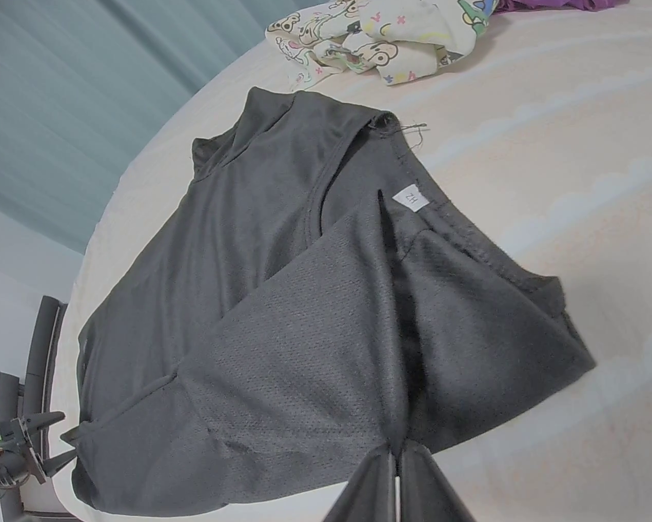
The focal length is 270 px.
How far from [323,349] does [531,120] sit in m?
0.183

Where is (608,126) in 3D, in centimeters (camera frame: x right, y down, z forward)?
(16.0, -9.4, 9.7)

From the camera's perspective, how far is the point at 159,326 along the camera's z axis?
241 millimetres

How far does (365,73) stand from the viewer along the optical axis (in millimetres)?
259

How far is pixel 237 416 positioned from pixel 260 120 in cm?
30.9

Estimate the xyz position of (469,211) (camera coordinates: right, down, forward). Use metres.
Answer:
(0.072, -0.028, 0.124)

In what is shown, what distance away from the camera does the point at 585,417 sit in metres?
0.055

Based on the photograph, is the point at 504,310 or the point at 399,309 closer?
the point at 504,310

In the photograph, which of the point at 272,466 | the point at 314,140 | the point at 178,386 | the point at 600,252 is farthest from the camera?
the point at 314,140

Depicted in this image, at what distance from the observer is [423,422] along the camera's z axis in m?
0.085

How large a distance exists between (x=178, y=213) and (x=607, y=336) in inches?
15.48

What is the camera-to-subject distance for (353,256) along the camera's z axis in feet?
0.417

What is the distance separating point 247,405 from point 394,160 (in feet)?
0.551

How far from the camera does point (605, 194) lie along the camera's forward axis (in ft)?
0.278

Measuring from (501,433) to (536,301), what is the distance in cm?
5.4

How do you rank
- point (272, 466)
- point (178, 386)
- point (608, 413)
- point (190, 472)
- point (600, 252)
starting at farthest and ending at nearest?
1. point (178, 386)
2. point (190, 472)
3. point (272, 466)
4. point (600, 252)
5. point (608, 413)

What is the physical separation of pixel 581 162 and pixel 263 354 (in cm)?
19.6

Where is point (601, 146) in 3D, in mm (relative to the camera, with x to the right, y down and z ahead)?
(147, -75, 95)

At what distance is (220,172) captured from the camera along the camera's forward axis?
0.999 feet

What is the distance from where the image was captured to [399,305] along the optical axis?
11.2cm

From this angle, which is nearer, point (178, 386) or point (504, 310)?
point (504, 310)

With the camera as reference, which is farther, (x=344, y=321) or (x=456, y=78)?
(x=456, y=78)

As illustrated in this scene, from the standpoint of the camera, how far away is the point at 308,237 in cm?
17.1
